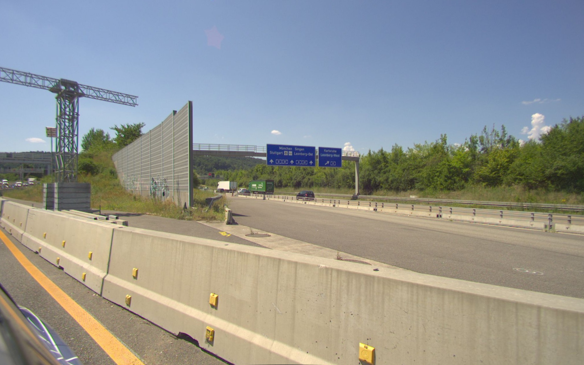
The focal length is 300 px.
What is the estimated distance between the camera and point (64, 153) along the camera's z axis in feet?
49.1

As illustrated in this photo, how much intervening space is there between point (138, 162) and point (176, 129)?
14.1 m

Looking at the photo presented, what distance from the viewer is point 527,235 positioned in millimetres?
11900

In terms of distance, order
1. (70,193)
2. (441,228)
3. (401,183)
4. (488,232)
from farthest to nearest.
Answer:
1. (401,183)
2. (70,193)
3. (441,228)
4. (488,232)

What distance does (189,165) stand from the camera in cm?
1586

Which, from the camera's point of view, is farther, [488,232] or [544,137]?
[544,137]

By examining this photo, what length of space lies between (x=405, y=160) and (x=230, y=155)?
97.9 feet

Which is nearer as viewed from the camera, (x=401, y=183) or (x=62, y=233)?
(x=62, y=233)

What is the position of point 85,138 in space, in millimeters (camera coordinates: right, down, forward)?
(-44861, -9282, 67560)

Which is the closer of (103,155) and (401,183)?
(103,155)

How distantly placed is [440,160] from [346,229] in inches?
1657

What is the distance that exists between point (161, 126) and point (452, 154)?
137 feet

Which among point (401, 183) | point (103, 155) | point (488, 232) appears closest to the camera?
point (488, 232)

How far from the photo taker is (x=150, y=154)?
25.7m

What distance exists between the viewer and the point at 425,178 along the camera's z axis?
48505mm

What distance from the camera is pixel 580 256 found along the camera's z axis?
722 centimetres

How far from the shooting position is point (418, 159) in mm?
51761

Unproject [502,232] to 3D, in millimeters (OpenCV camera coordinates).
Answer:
(9140, 2103, 12929)

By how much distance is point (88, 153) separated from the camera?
4534 centimetres

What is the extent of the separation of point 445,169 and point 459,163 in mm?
2101

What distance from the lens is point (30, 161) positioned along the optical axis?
200 ft

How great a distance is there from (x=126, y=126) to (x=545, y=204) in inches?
2427

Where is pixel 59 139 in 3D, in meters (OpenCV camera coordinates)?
(-11.73, -2.08, 15.61)
